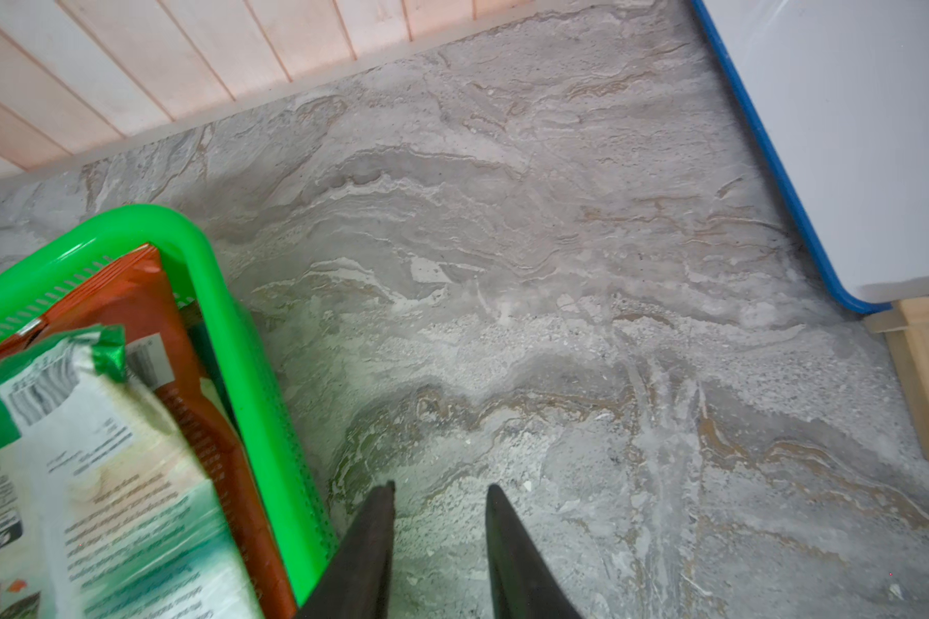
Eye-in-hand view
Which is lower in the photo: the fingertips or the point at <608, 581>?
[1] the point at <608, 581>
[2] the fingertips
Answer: 1
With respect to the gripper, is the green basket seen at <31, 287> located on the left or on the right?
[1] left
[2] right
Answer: 1
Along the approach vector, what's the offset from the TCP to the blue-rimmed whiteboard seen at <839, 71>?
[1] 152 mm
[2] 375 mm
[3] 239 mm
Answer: 3
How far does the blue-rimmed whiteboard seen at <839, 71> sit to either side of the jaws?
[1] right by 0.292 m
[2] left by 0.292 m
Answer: 1
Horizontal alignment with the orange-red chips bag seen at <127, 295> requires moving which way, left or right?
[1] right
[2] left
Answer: 2
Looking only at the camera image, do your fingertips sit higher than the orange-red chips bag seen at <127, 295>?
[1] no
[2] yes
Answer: 1
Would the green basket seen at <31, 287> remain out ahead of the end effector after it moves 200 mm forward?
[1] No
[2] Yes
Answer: 1
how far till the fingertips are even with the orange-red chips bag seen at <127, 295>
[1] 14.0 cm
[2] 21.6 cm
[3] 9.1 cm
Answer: 1
